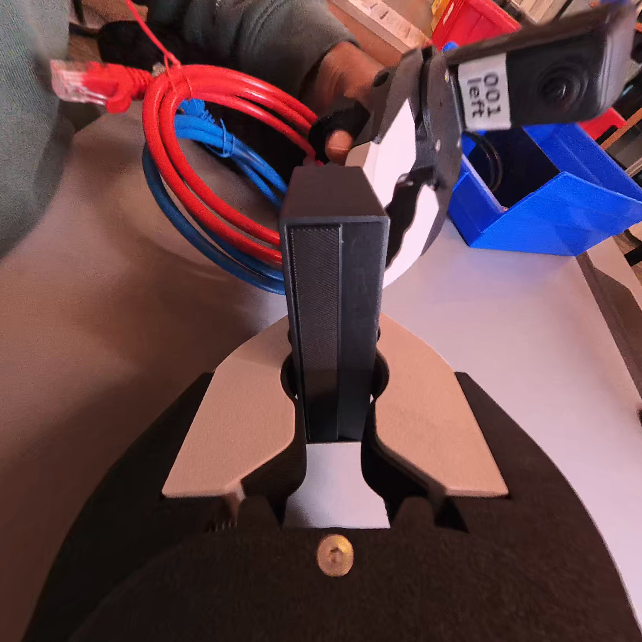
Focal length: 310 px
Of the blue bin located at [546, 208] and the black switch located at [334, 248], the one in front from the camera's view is the black switch.
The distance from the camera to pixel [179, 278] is 18 centimeters.
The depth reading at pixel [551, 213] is 31 centimeters.
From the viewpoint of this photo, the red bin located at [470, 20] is 58 centimeters away.
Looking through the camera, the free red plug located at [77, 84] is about 14 centimeters away.
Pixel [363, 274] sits 7 centimeters from the camera.
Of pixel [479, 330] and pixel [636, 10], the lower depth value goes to pixel [636, 10].
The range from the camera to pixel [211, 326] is 17 centimeters.
